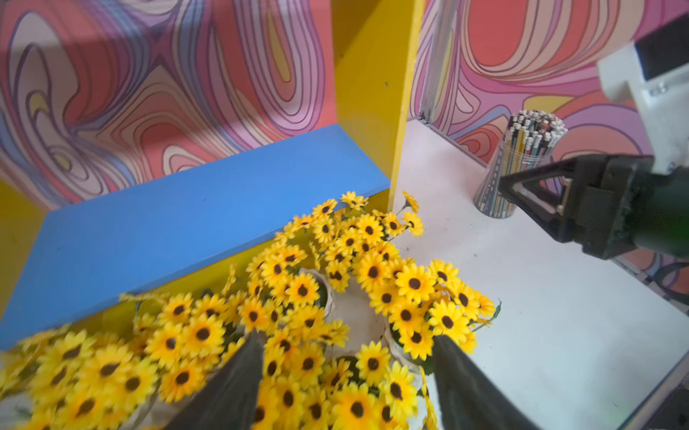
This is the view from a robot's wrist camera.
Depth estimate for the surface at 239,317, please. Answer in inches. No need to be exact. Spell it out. eleven inches
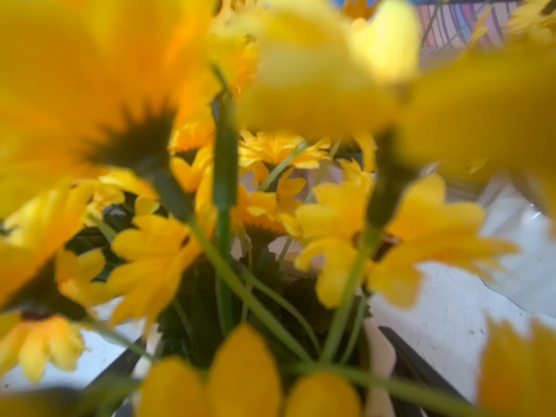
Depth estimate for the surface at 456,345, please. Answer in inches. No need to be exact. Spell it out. six inches
